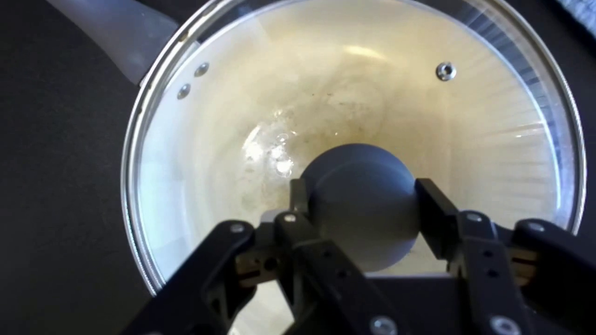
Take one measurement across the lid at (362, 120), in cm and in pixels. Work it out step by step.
Actual size ≈ 27.0 cm
Opposite edges: (124, 155), (569, 91)
Size in the image = √((569 - 124)² + (155 - 91)²) = 450 px
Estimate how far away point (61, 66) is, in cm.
27.9
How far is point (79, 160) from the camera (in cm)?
28.8
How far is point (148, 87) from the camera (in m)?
0.207
